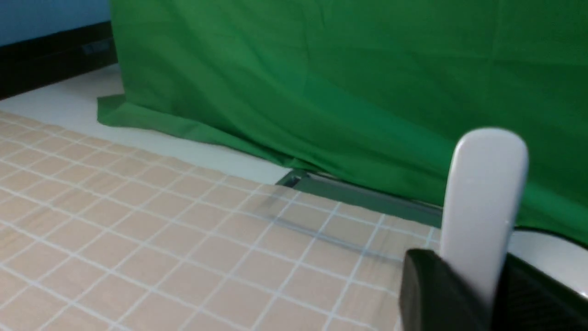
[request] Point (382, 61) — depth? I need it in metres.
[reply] 0.42 metres
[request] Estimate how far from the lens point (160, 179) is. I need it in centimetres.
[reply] 49 centimetres
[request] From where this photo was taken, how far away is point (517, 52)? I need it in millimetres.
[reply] 353 millimetres
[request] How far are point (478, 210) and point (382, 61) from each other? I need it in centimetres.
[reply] 34 centimetres
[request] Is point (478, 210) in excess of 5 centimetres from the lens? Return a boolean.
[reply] true
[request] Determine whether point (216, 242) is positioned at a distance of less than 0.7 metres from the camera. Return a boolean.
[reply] true
